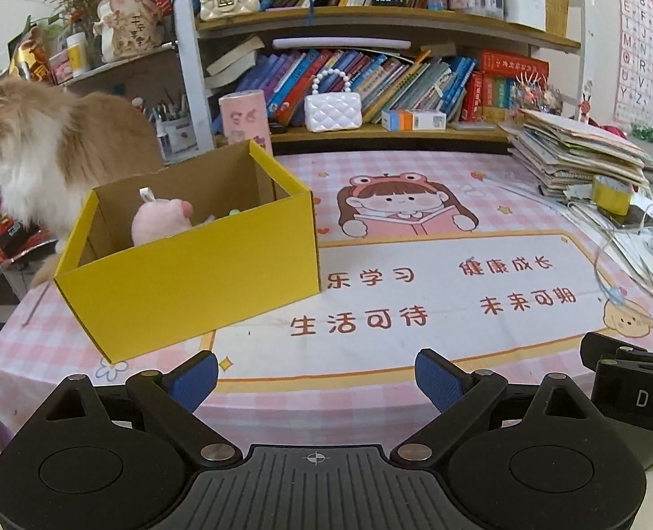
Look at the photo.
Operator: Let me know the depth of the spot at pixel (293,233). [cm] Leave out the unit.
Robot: 29.8
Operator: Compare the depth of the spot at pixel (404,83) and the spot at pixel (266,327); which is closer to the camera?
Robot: spot at pixel (266,327)
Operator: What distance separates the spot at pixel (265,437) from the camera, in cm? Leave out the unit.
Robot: 25.7
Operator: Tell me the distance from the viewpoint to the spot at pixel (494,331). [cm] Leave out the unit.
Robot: 29.7
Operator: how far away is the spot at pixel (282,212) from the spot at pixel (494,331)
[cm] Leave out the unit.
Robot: 23.1
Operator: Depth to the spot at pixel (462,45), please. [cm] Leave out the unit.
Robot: 70.4
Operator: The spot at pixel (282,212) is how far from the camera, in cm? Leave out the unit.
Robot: 28.1
